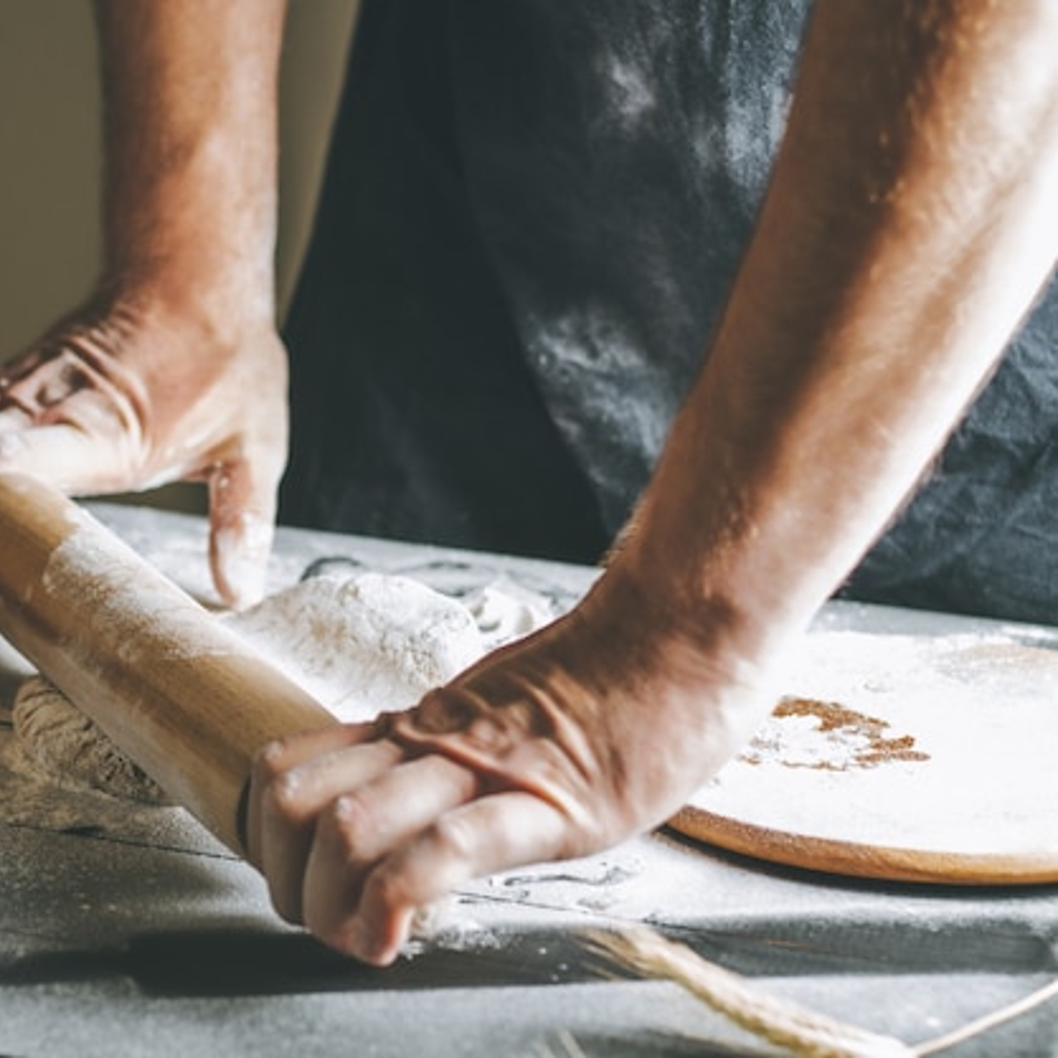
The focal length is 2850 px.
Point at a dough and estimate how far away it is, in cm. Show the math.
Pixel: (318, 653)
Opposite edges: (24, 749), (541, 602)
Apparent span = sqrt((541 - 24)^2 + (749 - 602)^2) = 537 px
True span: about 22.1 cm
Distance from the camera = focal length * true span / apparent span = 2850 * 22.1 / 537 = 117.3 cm
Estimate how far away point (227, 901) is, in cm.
105.2
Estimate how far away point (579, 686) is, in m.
1.011
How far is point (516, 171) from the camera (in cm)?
143.5
